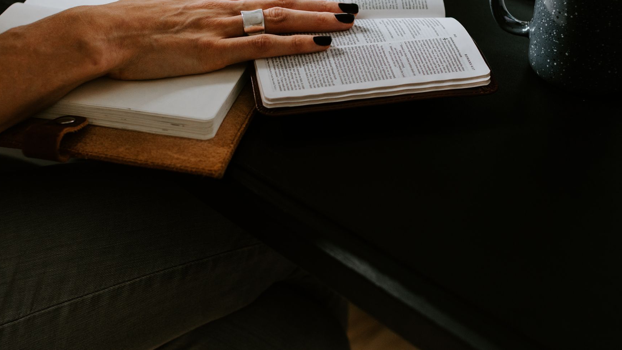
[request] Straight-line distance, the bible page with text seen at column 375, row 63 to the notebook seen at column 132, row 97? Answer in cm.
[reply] roughly 16.6 centimeters
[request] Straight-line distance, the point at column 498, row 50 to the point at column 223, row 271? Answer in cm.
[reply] roughly 27.1 centimeters
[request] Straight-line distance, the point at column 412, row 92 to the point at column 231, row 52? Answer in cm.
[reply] roughly 12.6 centimeters
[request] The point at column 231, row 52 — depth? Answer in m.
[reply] roughly 0.498 meters
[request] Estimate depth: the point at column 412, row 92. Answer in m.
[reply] roughly 0.479 meters
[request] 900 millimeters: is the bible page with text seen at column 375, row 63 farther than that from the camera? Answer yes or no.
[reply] no
